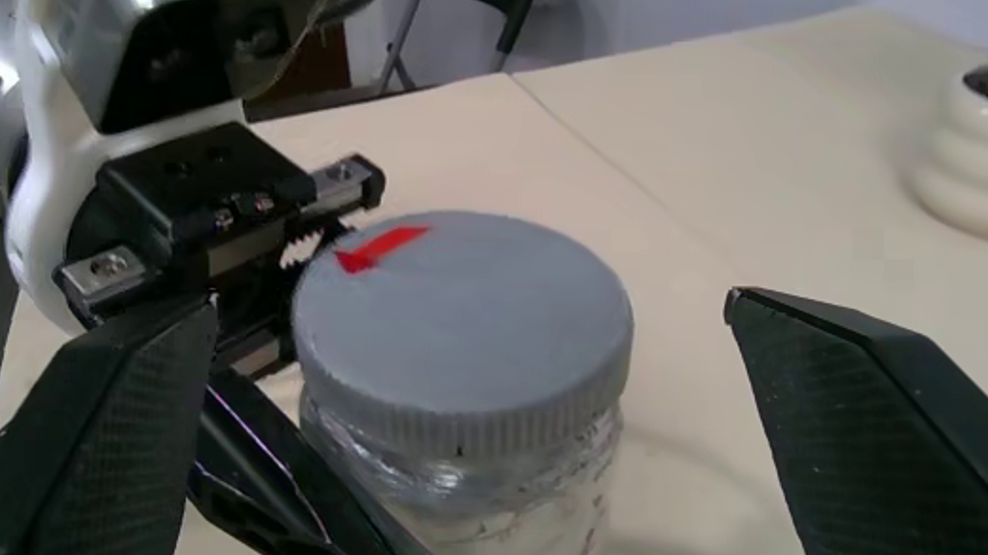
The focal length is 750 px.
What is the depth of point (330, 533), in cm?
11.1
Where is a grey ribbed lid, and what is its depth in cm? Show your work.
Location: (480, 343)
Edges: (294, 335), (632, 335)
Size in pixels = 632 - 294 = 338 px
Actual size ≈ 4.7 cm
Distance = focal length × actual size / size in pixels = 750 × 4.7 / 338 = 10.4 cm
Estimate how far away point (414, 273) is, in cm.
11.5
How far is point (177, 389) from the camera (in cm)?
8.5
